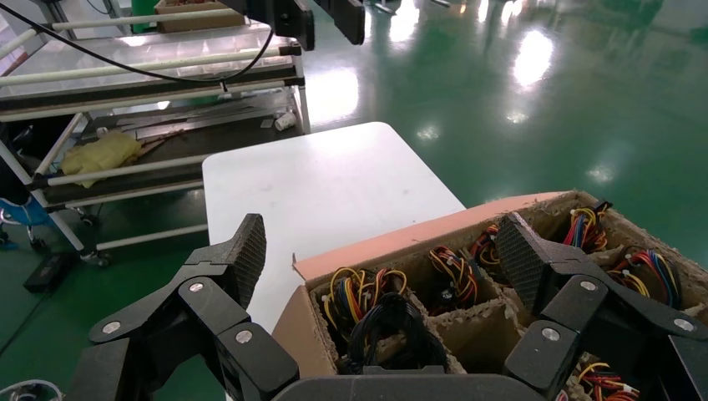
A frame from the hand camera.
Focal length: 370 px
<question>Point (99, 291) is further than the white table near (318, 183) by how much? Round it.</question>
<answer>Something like 27 in.</answer>
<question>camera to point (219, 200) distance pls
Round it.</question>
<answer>It's about 36 in away.</answer>
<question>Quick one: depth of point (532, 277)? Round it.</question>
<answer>Approximately 5 in.</answer>
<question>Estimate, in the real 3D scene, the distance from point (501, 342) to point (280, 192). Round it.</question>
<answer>They're about 27 in apart.</answer>
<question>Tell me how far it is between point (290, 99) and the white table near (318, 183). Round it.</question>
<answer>~52 in</answer>
